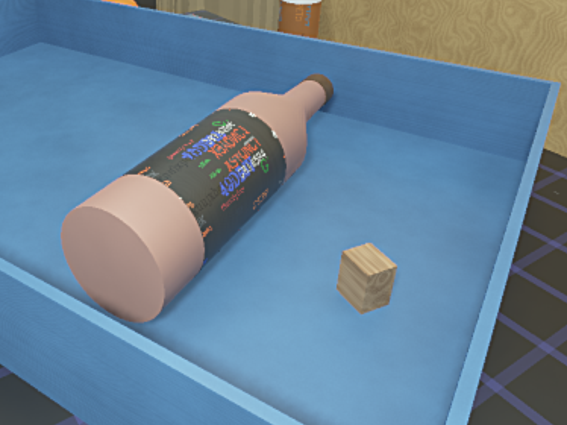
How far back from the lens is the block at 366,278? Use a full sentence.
The range from the camera to the block at 366,278 is 0.352 meters.

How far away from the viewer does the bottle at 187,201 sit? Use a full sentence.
The depth of the bottle at 187,201 is 0.327 meters.

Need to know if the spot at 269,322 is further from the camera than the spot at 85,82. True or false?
false

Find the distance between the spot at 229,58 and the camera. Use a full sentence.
From the lens, the spot at 229,58 is about 0.608 meters away.

